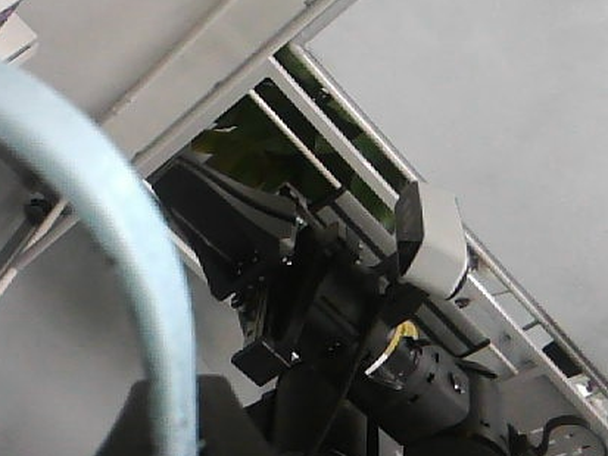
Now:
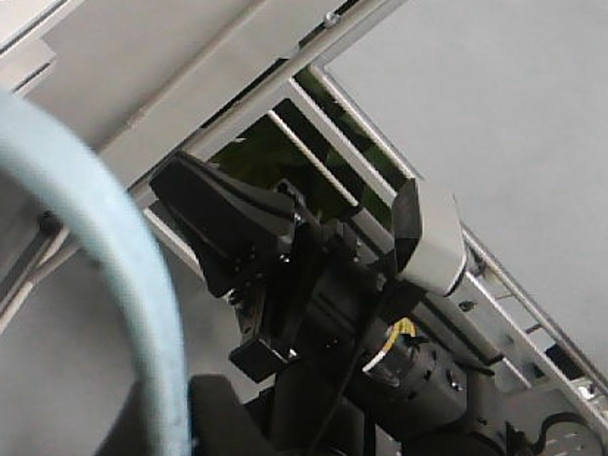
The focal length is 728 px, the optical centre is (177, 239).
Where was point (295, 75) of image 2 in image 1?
[275, 54]
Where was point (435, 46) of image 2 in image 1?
[416, 22]
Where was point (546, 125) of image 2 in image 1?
[530, 103]
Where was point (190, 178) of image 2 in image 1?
moved
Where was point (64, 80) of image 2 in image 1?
[49, 66]
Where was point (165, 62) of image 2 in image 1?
[150, 47]
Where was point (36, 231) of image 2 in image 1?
[22, 219]
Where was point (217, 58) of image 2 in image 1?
[202, 42]
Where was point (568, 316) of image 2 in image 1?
[555, 301]
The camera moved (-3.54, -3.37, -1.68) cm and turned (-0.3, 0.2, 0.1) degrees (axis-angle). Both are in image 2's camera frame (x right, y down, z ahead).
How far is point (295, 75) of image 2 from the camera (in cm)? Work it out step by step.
Match in image 1: (275, 54)
Lens distortion: small
With the camera's turn undone = (275, 54) rotated by (0.3, -0.2, -0.1) degrees = (272, 50)
Disparity in y = 50 - 75 = -25 px
Pixels from centre = 50 - 239 = -189 px
Depth = (focal length * move down - pixels from centre * move ahead) / disparity = (728 * (-3.37) - (-189) * (-1.68)) / (-25) = (-2453.36 - 317.52) / (-25) = -2770.88 / (-25) = 110.8 cm
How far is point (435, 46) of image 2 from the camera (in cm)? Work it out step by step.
Match in image 1: (416, 22)
Lens distortion: small
With the camera's turn undone = (416, 22) rotated by (0.3, -0.2, -0.1) degrees = (413, 18)
Disparity in y = 18 - 46 = -28 px
Pixels from centre = 18 - 239 = -221 px
Depth = (focal length * move down - pixels from centre * move ahead) / disparity = (728 * (-3.37) - (-221) * (-1.68)) / (-28) = (-2453.36 - 371.28) / (-28) = -2824.64 / (-28) = 100.9 cm
